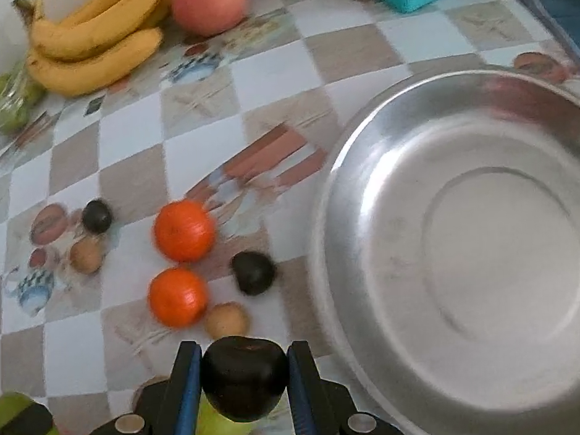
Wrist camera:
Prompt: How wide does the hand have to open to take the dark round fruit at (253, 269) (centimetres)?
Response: Around 2.4 centimetres, I'd say.

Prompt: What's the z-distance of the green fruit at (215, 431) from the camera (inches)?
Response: 7.2 inches or so.

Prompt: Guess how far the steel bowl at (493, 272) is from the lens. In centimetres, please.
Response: Its depth is about 18.3 centimetres.

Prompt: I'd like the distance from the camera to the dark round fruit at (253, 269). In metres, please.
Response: I'd say 0.215 metres.

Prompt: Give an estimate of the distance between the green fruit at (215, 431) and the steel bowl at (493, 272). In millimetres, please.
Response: 179 millimetres or so.

